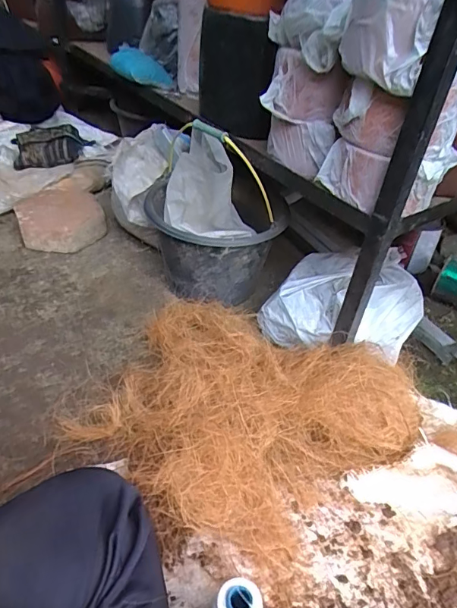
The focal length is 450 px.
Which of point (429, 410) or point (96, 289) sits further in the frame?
point (96, 289)

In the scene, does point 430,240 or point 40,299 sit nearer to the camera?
point 40,299

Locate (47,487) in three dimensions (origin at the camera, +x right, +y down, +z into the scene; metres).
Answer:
(-0.189, 0.192, 0.467)

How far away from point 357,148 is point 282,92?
0.16 m

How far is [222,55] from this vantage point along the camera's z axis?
2.659 feet

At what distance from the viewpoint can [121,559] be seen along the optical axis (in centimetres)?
40.9

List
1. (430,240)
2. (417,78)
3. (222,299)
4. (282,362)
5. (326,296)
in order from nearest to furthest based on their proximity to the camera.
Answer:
(417,78) < (282,362) < (326,296) < (222,299) < (430,240)

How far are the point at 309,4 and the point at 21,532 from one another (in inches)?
27.11

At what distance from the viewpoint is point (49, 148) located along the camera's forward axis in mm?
1216

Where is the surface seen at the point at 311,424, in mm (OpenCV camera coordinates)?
(120, 175, 645)

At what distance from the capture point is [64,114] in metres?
1.41

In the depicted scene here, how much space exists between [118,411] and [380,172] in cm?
49.5

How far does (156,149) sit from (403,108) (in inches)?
21.20

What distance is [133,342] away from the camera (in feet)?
2.79

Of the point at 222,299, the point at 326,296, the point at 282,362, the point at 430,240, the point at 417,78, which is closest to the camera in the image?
the point at 417,78

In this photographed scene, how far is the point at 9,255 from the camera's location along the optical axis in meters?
1.05

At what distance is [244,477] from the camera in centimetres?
58.2

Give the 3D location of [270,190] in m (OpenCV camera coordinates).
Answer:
(0.077, -0.206, 0.811)

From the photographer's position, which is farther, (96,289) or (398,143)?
(96,289)

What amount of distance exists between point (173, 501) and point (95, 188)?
0.93 metres

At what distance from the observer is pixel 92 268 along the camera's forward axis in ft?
3.38

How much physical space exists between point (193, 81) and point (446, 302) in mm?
753

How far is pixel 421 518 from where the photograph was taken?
0.62 metres
